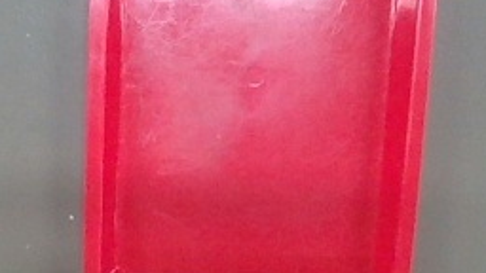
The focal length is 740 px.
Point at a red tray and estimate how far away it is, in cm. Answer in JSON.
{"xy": [264, 23], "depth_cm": 59.0}
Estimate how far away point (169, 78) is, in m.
0.600
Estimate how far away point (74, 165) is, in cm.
61.5
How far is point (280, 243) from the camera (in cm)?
61.8
